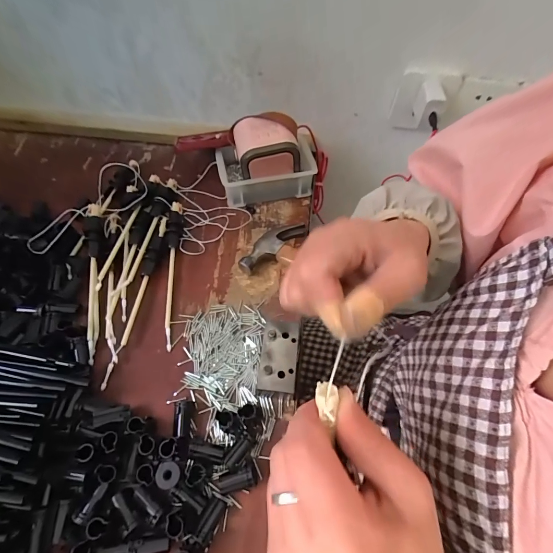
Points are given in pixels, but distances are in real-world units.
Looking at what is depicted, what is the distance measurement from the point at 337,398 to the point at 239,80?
19.77 inches

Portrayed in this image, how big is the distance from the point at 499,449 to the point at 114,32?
66.3cm

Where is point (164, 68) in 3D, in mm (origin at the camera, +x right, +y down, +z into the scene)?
(-186, -346, 527)

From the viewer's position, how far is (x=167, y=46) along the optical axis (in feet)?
1.579

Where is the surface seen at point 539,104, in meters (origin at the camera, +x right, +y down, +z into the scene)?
(0.176, -0.115, 0.213)

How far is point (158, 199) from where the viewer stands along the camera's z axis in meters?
0.490

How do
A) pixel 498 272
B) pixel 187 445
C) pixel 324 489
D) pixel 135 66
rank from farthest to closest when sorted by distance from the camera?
pixel 135 66, pixel 187 445, pixel 498 272, pixel 324 489

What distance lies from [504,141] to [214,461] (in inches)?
14.61

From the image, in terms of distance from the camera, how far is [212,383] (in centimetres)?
36.9

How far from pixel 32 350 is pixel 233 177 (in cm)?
35.6

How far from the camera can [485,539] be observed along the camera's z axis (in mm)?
164

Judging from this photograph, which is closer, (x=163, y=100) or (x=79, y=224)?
(x=79, y=224)

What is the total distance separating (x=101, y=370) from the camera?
0.372 meters

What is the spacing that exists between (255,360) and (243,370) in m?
0.018

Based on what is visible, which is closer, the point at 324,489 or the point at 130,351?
the point at 324,489

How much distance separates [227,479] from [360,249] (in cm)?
27.0

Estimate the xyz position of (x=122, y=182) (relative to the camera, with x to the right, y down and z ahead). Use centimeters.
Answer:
(-25.7, -15.7, 52.9)

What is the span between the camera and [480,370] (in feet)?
0.628

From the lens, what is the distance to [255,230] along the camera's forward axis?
48.8 cm

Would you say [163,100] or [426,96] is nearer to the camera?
[426,96]

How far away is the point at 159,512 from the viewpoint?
11.54 inches

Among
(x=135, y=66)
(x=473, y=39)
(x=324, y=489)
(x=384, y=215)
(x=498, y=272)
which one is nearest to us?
(x=324, y=489)

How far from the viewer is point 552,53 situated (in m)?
0.447
